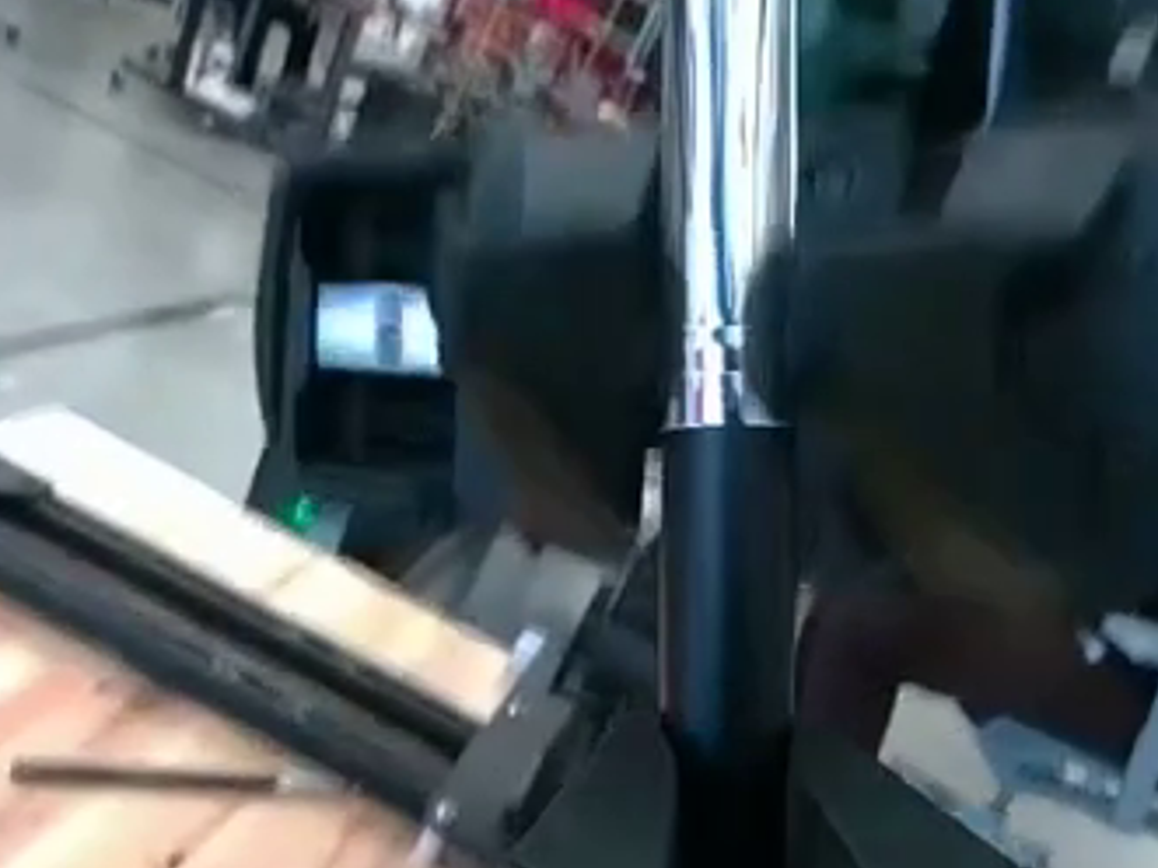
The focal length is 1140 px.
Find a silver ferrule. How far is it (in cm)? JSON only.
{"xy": [732, 85], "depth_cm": 9.1}
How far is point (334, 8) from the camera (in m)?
4.86
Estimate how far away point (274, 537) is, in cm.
65.9
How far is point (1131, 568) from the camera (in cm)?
14.2
